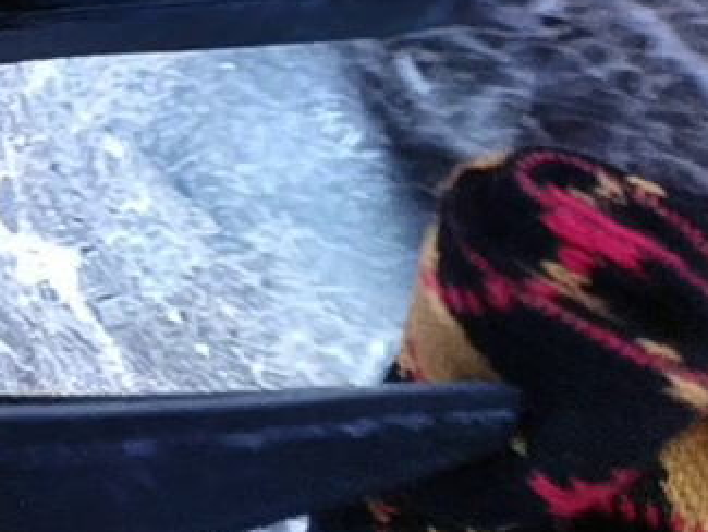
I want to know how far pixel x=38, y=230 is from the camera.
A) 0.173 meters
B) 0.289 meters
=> A)
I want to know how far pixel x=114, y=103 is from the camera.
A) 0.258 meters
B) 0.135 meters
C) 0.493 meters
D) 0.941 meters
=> B)
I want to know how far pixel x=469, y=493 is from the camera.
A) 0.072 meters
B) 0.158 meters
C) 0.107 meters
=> A)
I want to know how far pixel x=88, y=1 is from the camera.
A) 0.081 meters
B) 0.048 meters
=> A)
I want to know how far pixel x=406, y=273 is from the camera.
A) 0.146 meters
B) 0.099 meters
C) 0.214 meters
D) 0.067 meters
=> B)
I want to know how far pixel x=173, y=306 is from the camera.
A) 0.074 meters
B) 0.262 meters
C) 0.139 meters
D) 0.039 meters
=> C)
